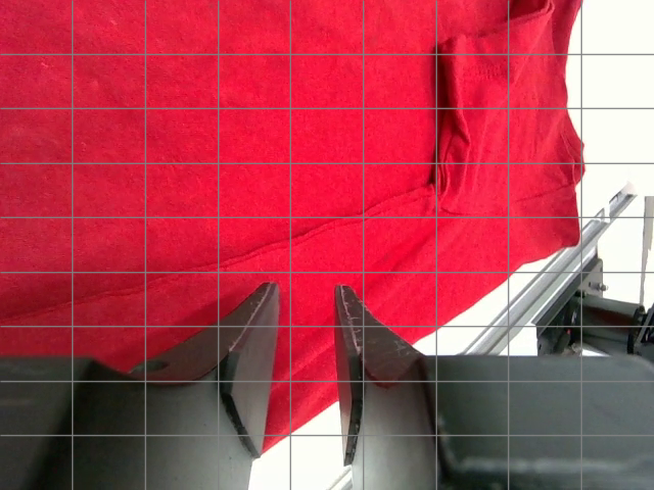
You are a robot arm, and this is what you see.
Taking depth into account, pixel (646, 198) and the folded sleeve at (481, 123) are 54.3 cm apart.
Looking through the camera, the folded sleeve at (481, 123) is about 26.6 cm away.
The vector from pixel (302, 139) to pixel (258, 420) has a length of 12.7 cm.
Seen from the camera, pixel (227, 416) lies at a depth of 7.5 cm.
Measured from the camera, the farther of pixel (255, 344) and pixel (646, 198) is pixel (646, 198).
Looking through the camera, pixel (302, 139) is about 19.0 cm away.
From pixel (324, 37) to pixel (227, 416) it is 17.9 cm.
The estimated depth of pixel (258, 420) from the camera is 11.0 cm.
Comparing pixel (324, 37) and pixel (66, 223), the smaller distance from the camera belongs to pixel (66, 223).
